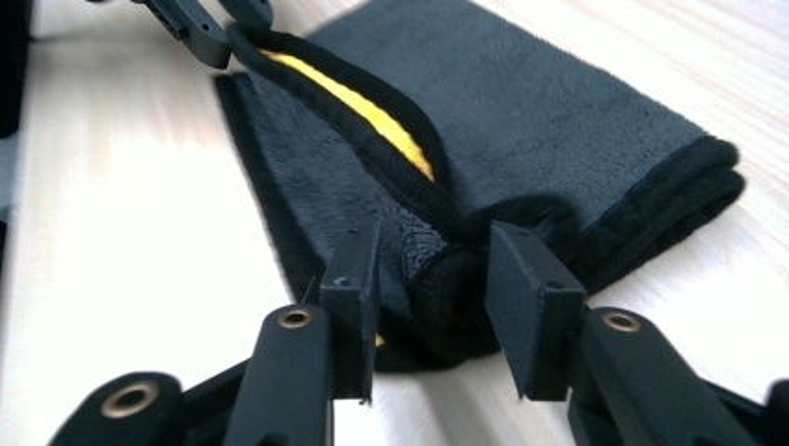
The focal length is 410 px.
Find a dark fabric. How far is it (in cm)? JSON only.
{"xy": [566, 157], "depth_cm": 15.0}
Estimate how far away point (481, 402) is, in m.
0.121
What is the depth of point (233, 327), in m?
0.147
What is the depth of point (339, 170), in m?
0.165
